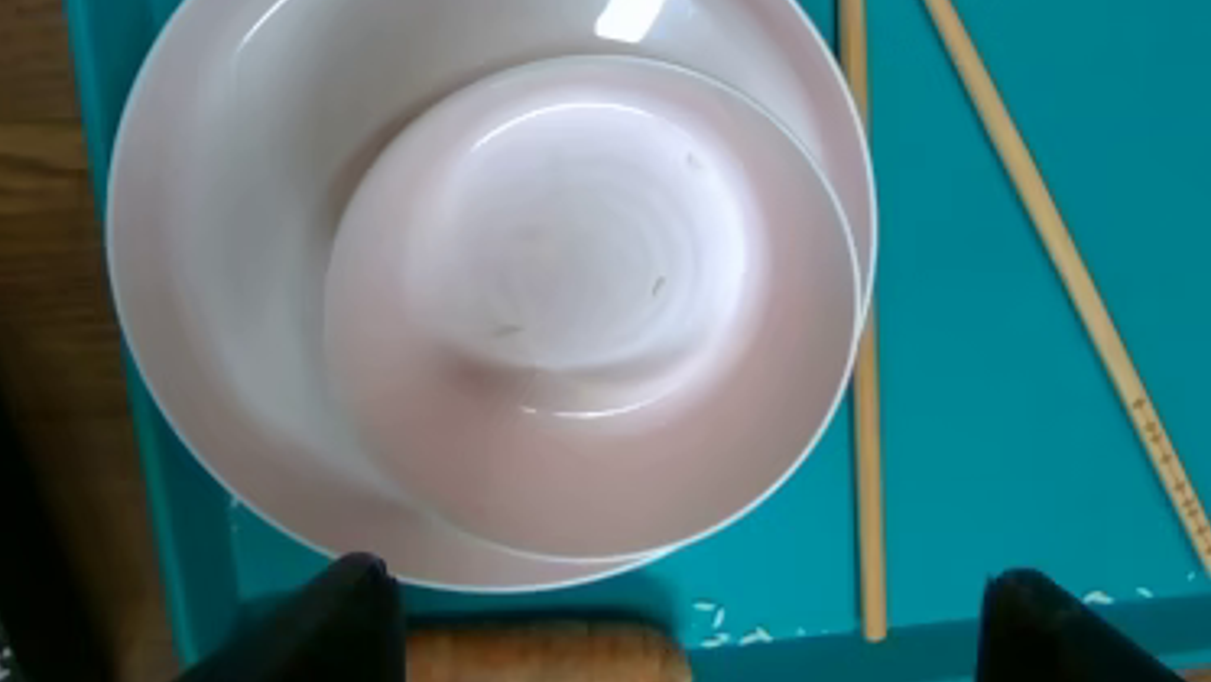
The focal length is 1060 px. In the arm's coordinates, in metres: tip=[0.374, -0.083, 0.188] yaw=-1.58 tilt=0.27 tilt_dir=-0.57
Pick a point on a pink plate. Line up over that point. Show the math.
Pink plate: pixel (222, 235)
Going straight down, the gripper lands at: (589, 203)
Offset right in the picture: about -0.089 m
Offset up in the picture: about -0.005 m
Picture right, in the arm's axes = (cos(yaw), sin(yaw)) = (cos(-1.58), sin(-1.58)) = (-0.009, -1.000)
Picture up, in the arm's axes = (-sin(yaw), cos(yaw)) = (1.000, -0.009)
Move = offset right * picture right + offset up * picture up = -0.089 * (-0.009, -1.000) + (-0.005) * (1.000, -0.009) = (-0.004, 0.089) m
Target = tip + move = (0.374, -0.083) + (-0.004, 0.089) = (0.370, 0.006) m
Length of the move = sqrt((-0.004)^2 + 0.089^2) = 0.089 m
Lined up to begin with (within 0.02 m)? 0.089 >= 0.02, so no
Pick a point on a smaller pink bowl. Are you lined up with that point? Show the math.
Smaller pink bowl: pixel (579, 303)
Going straight down, the gripper lands at: (589, 203)
Offset right in the picture: about -0.003 m
Offset up in the picture: about -0.027 m
Picture right, in the arm's axes = (cos(yaw), sin(yaw)) = (cos(-1.58), sin(-1.58)) = (-0.009, -1.000)
Picture up, in the arm's axes = (-sin(yaw), cos(yaw)) = (1.000, -0.009)
Move = offset right * picture right + offset up * picture up = -0.003 * (-0.009, -1.000) + (-0.027) * (1.000, -0.009) = (-0.027, 0.003) m
Target = tip + move = (0.374, -0.083) + (-0.027, 0.003) = (0.347, -0.080) m
Length of the move = sqrt((-0.027)^2 + 0.003^2) = 0.027 m
Lined up (within 0.02 m)? 0.027 >= 0.02, so no
